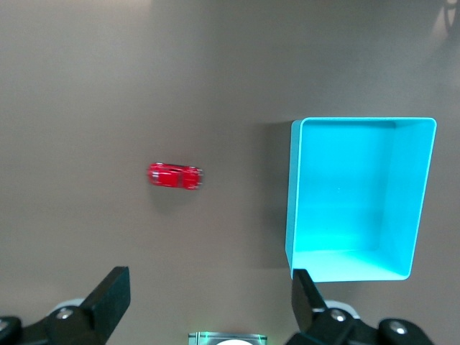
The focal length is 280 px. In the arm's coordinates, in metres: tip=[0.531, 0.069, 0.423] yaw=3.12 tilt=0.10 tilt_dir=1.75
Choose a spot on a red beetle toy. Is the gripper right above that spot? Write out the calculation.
Red beetle toy: pixel (167, 175)
Going straight down, the gripper lands at: (220, 158)
Error right in the picture ≈ -0.104 m
Error up in the picture ≈ -0.026 m
Picture right, in the arm's axes = (cos(yaw), sin(yaw)) = (cos(3.12), sin(3.12)) = (-1.000, 0.022)
Picture up, in the arm's axes = (-sin(yaw), cos(yaw)) = (-0.022, -1.000)
Move = error right × picture right + error up × picture up = -0.104 × (-1.000, 0.022) + (-0.026) × (-0.022, -1.000) = (0.105, 0.024) m
New position = tip + move = (0.531, 0.069) + (0.105, 0.024) = (0.636, 0.093) m
Distance to move = √(0.105² + 0.024²) = 0.108 m
Lined up (within 0.02 m)? 0.108 ≥ 0.02, so no
